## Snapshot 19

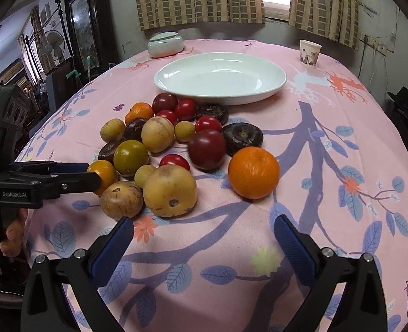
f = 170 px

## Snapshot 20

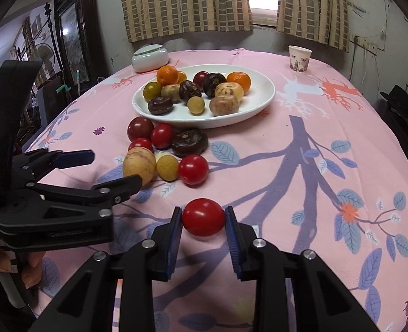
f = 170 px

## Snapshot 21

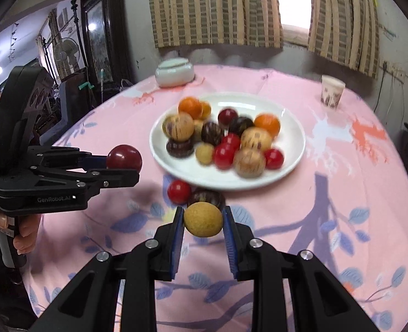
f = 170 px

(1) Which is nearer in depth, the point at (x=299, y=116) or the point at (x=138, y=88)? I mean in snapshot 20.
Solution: The point at (x=299, y=116).
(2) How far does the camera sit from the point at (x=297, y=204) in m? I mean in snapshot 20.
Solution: Approximately 0.144 meters.
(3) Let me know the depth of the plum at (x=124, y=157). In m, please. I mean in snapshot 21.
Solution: Approximately 0.160 meters.
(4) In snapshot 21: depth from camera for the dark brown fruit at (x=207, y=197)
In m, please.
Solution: Approximately 0.189 meters.
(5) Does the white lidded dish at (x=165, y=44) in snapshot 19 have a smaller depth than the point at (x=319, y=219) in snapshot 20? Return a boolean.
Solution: False
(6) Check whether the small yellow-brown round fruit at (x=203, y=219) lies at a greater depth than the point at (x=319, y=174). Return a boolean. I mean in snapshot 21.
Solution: False
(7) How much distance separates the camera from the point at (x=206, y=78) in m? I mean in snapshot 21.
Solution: Approximately 0.529 meters.
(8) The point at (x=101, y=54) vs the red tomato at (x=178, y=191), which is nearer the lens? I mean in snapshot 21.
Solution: The red tomato at (x=178, y=191).
